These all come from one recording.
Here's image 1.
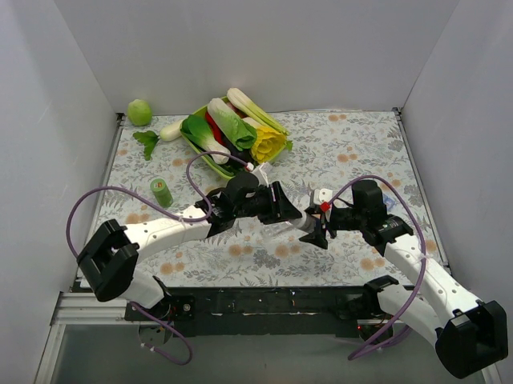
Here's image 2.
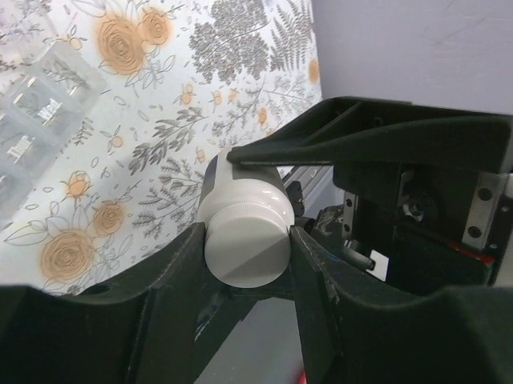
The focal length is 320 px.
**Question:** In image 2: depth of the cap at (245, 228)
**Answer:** About 5.3 inches

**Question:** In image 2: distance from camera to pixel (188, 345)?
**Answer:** About 4.4 inches

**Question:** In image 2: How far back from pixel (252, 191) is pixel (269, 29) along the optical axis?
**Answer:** About 10.4 inches

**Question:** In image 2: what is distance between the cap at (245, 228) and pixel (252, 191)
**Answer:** About 0.8 inches

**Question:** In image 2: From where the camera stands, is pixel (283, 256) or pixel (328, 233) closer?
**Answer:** Pixel (283, 256)

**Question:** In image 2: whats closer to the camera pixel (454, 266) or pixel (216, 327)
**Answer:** Pixel (454, 266)

